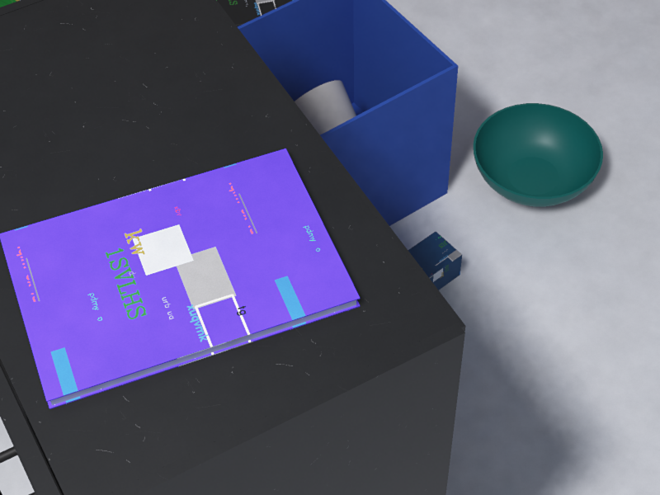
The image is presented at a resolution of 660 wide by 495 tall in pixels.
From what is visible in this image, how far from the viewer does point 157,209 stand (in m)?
0.871

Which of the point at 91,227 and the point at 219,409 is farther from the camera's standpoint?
the point at 91,227

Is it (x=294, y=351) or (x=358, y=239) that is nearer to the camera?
(x=294, y=351)

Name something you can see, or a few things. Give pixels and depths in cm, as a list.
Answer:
- book (173, 275): 83.5 cm

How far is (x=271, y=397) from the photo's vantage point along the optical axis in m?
0.787

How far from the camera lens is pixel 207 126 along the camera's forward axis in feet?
3.059

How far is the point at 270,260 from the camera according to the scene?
841mm

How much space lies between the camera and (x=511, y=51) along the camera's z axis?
171.1 cm

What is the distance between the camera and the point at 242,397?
2.582 ft

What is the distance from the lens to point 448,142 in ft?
4.847

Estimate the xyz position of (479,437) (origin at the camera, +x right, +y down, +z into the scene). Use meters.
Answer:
(0.162, 0.206, 1.343)

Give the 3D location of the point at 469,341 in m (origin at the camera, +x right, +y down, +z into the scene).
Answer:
(0.159, 0.108, 1.419)

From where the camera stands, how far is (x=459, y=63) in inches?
66.86

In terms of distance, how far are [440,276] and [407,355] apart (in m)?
0.648

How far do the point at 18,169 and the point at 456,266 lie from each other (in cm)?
66.8

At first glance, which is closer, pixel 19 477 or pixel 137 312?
pixel 137 312

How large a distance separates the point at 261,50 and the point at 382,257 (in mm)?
677

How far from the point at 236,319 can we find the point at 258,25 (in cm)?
70.1
